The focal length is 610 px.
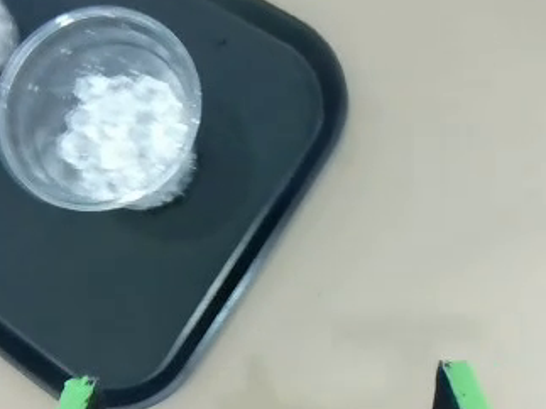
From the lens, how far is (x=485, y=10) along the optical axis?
0.375 meters

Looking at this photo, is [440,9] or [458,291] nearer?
[458,291]

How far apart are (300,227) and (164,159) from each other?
97 millimetres

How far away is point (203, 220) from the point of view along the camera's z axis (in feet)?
1.151

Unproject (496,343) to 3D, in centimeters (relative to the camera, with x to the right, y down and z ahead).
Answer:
(13.5, 8.3, 34.2)

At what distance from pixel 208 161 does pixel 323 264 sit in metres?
0.091

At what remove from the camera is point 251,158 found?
1.171 ft

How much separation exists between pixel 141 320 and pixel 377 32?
230 millimetres

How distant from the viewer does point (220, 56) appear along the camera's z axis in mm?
366

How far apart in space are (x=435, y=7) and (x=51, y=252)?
0.290 metres

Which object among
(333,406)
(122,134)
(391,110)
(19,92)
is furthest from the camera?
(391,110)

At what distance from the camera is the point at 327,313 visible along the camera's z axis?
13.58 inches

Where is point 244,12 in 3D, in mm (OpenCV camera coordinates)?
(-17, -121, 367)

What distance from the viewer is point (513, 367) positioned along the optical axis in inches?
13.36

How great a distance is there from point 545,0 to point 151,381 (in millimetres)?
359

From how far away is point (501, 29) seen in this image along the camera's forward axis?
37.3 cm

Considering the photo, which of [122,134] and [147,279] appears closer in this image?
[122,134]

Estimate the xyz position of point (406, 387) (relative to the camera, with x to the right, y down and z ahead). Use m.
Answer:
(0.079, 0.107, 0.338)

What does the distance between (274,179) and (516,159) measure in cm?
15.3

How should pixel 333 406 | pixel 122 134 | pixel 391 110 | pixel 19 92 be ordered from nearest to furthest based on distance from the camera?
pixel 19 92 → pixel 122 134 → pixel 333 406 → pixel 391 110

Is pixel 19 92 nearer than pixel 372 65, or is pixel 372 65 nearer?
pixel 19 92

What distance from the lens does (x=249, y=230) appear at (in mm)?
350

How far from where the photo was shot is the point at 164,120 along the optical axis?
0.294 m
